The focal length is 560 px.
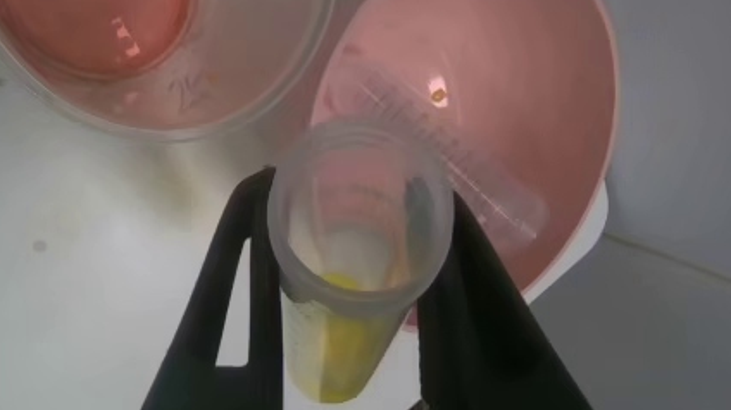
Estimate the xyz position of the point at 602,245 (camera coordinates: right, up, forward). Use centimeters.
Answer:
(17.2, -3.0, 43.3)

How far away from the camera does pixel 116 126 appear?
0.668ft

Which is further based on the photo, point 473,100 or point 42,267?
point 473,100

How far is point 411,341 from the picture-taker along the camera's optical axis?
33.0 cm

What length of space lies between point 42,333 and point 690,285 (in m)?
0.380

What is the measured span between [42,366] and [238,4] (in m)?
0.169

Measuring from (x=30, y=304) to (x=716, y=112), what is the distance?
12.95 inches

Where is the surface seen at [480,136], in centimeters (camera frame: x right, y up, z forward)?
(5.5, 3.3, 28.1)

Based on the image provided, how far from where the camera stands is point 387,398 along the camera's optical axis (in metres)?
0.333

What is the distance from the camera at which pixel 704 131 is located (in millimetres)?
309

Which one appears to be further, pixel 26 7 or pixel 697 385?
pixel 697 385

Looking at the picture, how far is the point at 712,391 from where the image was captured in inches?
17.10

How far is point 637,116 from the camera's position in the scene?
337 millimetres

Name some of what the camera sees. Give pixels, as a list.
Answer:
- empty clear tube [450, 143]

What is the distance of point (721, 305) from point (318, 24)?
0.313 m

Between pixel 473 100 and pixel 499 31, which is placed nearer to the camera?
pixel 499 31

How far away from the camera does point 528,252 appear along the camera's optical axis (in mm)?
258

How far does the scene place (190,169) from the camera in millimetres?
228
